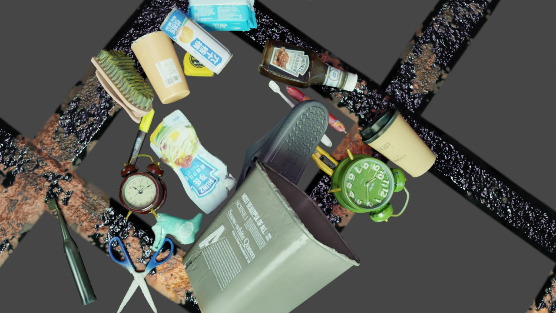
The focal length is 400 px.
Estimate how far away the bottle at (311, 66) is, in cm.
80.1
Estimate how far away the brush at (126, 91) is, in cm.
77.0
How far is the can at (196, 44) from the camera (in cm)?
75.6
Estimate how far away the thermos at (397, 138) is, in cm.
77.7
